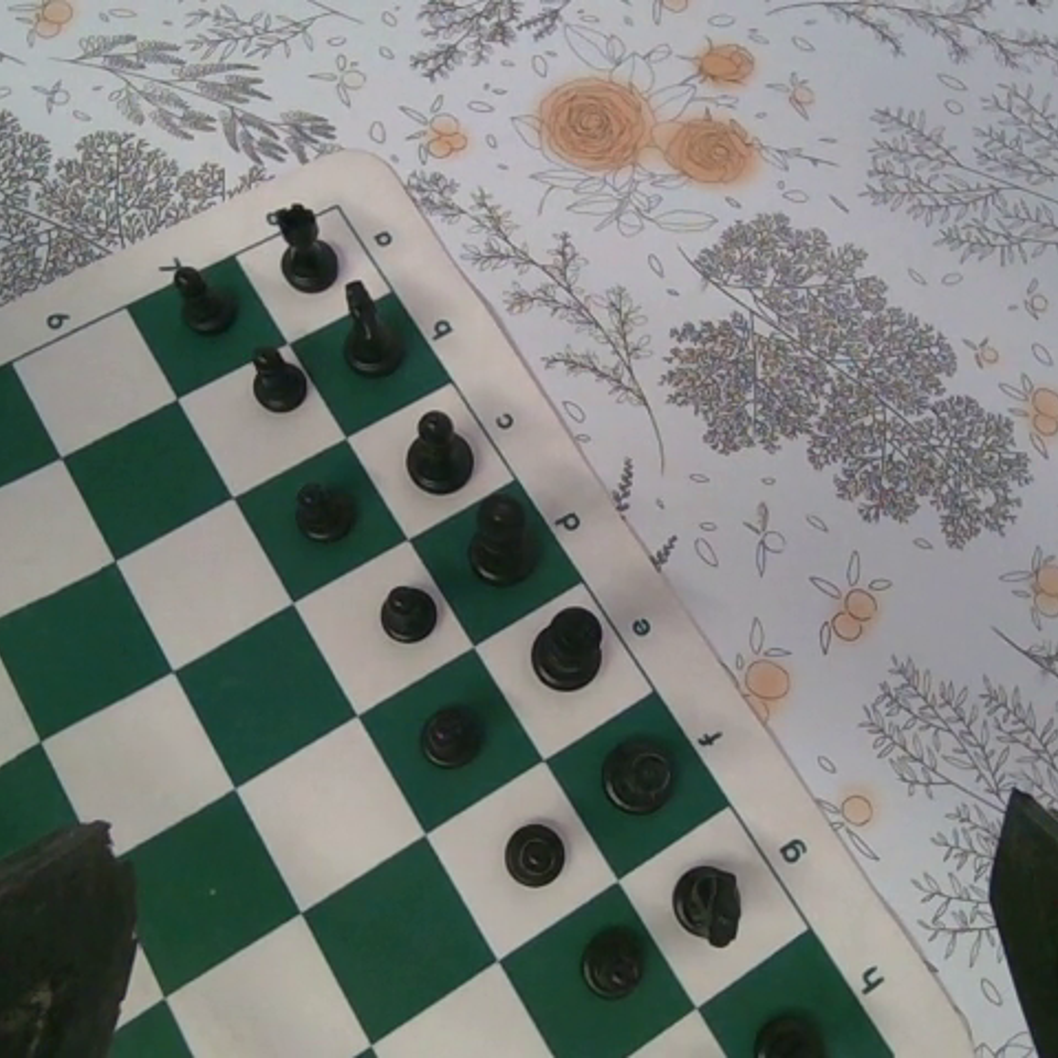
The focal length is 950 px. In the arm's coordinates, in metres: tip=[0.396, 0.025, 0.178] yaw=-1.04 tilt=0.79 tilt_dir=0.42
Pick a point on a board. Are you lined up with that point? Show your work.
Board: at (67, 662)
Where the gripper would land, going straight down: (524, 875)
Offset right in the image ≈ -0.127 m
Offset up in the image ≈ 0.055 m
Image right, in the arm's axes = (cos(yaw), sin(yaw)) = (cos(-1.04), sin(-1.04)) = (0.506, -0.862)
Image up, in the arm's axes = (-sin(yaw), cos(yaw)) = (0.862, 0.506)
Move = offset right · image right + offset up · image up = -0.127 · (0.506, -0.862) + 0.055 · (0.862, 0.506) = (-0.017, 0.137) m
Goal = tip + move = (0.396, 0.025) + (-0.017, 0.137) = (0.379, 0.162) m
Length of the move = √((-0.017)² + 0.137²) = 0.138 m
Lined up (within 0.02 m)? 0.138 ≥ 0.02, so no
